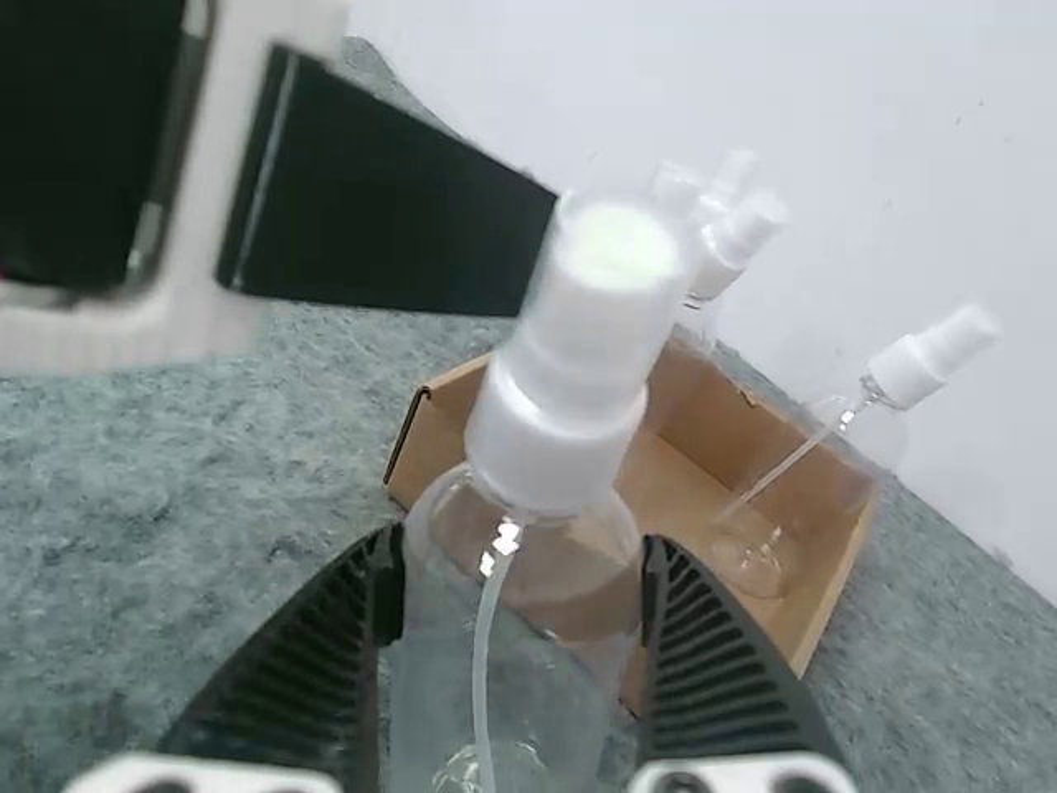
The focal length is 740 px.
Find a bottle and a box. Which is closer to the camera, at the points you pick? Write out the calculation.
Bottle: at (522, 544), depth ≈ 11.4 cm
Box: at (702, 436), depth ≈ 37.2 cm
Comparison: 11.4 < 37.2
Closer to the camera: bottle
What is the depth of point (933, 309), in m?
0.43
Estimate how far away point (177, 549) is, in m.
0.24
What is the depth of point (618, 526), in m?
0.12
